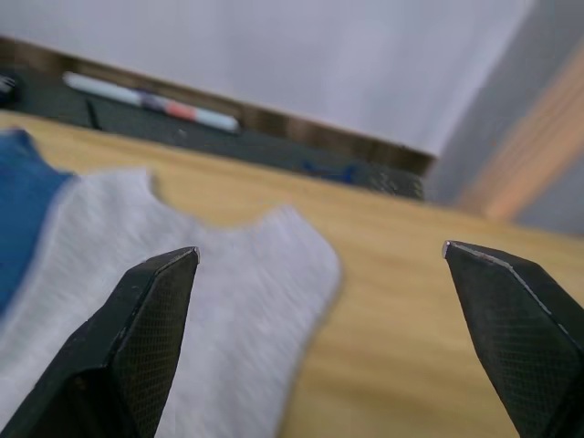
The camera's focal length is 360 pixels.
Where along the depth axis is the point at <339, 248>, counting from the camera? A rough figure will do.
Approximately 23 centimetres.

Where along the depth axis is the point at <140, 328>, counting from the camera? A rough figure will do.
Approximately 7 centimetres.

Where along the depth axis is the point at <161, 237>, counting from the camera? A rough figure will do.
Approximately 23 centimetres.

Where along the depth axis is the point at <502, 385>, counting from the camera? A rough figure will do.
Approximately 8 centimetres.

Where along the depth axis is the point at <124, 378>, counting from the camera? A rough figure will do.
Approximately 6 centimetres.

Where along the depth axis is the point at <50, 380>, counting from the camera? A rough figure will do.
Approximately 6 centimetres.

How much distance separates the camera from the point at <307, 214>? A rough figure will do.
Approximately 24 centimetres.

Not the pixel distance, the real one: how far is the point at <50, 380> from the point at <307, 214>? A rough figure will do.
Approximately 20 centimetres.

